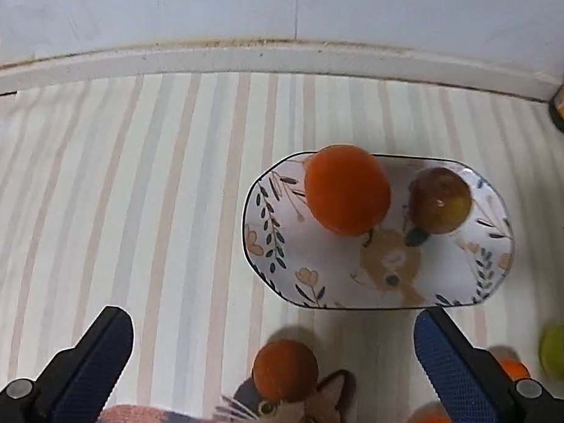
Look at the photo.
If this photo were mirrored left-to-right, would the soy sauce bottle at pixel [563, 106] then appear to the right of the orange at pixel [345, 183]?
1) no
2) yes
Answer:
1
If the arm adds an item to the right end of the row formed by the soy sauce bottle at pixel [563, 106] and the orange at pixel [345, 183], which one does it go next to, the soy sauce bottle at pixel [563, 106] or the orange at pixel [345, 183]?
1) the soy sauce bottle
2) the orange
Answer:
1
